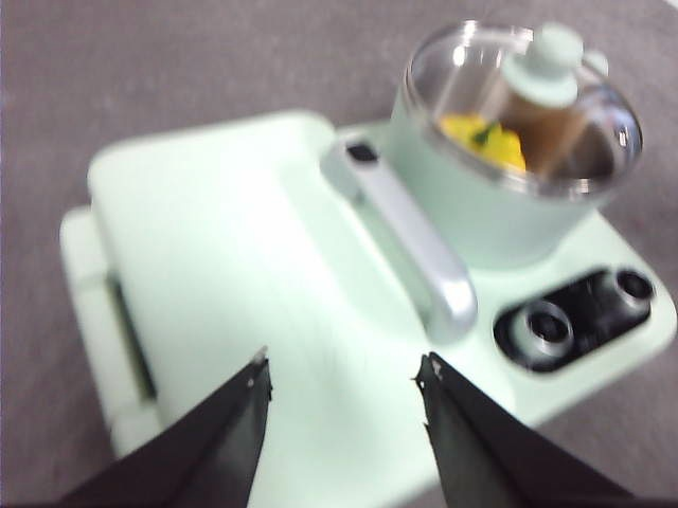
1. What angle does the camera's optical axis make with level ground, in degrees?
54
